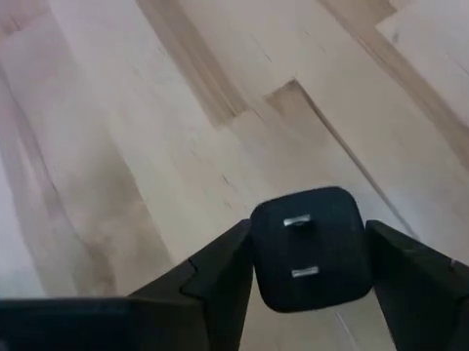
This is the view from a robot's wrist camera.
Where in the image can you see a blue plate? No blue plate in view
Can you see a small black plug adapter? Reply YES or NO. YES
